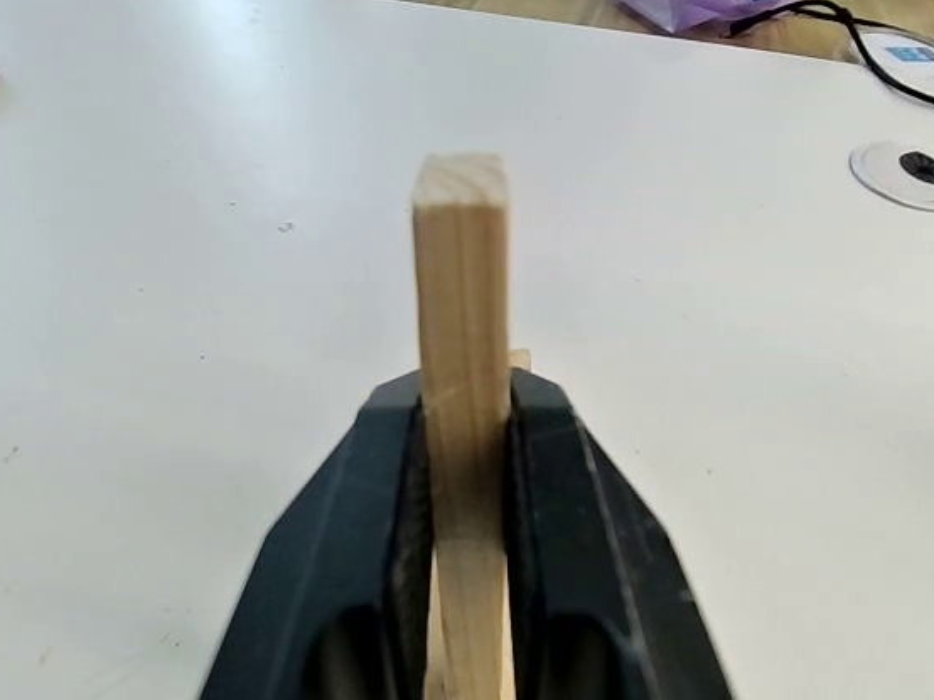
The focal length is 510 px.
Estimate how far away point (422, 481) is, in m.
0.073
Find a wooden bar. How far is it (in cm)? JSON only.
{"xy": [464, 277], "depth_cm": 6.8}
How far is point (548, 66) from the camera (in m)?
0.355
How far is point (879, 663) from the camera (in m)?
0.143
